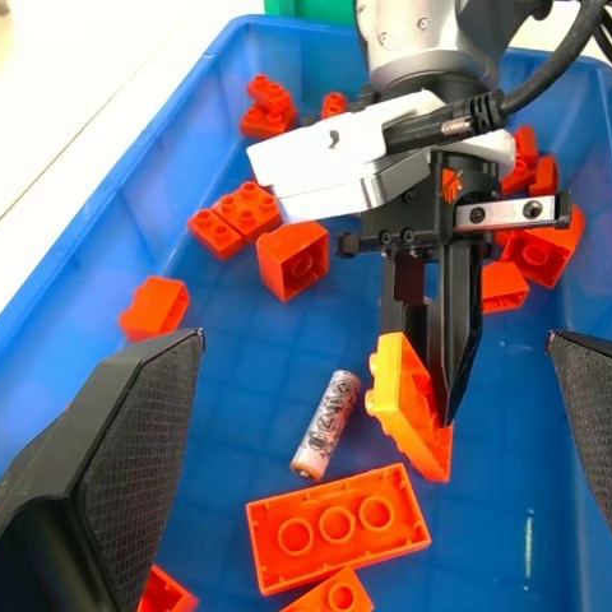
need width of the flat three-stud brick
Measure in cm.
2.7 cm

what length is the flat three-stud brick
Measure in cm.
I'd guess 5.7 cm.

